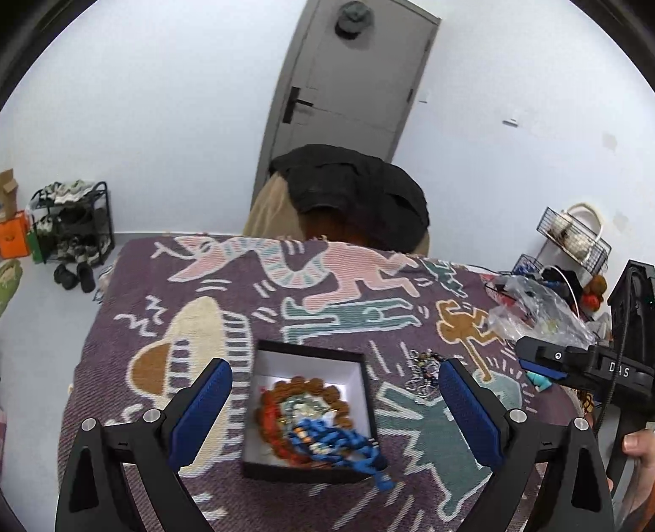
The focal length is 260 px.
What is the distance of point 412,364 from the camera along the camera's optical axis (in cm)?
32.1

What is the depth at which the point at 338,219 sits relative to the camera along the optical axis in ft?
2.503

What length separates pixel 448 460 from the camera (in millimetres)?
204

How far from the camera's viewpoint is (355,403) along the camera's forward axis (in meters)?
0.221

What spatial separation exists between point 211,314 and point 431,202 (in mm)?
1376

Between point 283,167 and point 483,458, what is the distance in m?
0.676

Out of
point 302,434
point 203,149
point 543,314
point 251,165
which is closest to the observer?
point 302,434

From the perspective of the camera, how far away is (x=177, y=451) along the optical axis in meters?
0.054

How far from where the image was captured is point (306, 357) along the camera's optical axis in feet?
0.780

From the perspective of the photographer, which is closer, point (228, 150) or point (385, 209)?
point (385, 209)

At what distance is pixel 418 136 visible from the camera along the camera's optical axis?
145.9 centimetres

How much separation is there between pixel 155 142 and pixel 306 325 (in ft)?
5.138

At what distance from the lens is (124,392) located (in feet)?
0.578

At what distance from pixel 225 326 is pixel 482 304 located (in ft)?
1.739

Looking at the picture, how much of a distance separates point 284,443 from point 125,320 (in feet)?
0.780

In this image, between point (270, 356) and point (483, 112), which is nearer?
point (270, 356)

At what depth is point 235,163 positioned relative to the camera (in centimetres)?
146.6

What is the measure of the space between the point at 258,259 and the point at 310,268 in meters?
0.089

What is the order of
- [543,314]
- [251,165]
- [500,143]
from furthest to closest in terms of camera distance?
[251,165], [500,143], [543,314]

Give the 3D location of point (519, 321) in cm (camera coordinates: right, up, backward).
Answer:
(40.0, -10.7, -42.8)

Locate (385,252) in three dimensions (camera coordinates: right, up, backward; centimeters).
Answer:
(11.8, 2.8, -52.3)

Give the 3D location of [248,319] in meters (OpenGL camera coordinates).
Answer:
(-0.101, -0.067, -0.315)

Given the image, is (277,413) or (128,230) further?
(128,230)
